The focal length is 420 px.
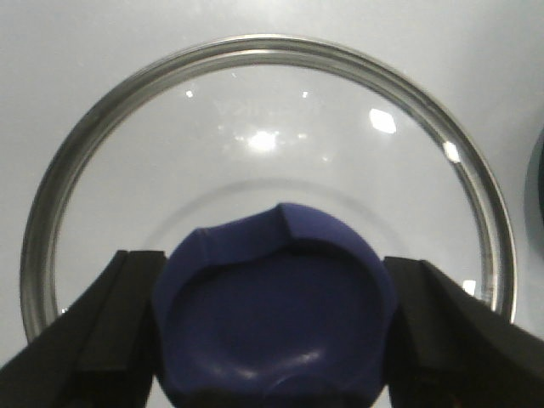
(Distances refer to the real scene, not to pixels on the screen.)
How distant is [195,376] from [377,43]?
208 mm

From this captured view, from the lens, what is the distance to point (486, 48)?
9.30 inches

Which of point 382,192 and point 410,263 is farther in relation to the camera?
point 382,192

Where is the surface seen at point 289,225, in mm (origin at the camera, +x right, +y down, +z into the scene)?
(3, 8, 82)

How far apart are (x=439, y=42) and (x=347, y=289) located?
198 mm

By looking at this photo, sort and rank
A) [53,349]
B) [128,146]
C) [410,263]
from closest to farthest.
[53,349] → [410,263] → [128,146]

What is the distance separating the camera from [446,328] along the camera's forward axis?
85 millimetres

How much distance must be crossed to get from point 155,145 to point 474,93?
0.181 meters

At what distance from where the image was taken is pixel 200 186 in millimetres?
235

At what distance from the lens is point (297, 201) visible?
0.232m

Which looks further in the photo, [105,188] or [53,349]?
[105,188]

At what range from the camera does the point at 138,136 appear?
0.228 metres

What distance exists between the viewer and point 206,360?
8.3 cm

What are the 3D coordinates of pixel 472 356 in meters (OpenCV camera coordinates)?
(0.037, 0.032, 0.078)

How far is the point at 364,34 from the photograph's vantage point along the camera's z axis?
0.776 feet

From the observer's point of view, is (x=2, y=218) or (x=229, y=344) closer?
(x=229, y=344)

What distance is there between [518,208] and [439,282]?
175mm

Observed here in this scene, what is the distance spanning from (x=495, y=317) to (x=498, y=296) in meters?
0.095

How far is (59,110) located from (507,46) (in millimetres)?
254

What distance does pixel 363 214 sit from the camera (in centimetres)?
23.5

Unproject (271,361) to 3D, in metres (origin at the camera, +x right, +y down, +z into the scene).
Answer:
(0.000, 0.036, 0.084)

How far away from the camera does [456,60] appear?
236 millimetres

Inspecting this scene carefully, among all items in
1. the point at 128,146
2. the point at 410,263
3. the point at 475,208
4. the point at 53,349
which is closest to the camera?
the point at 53,349
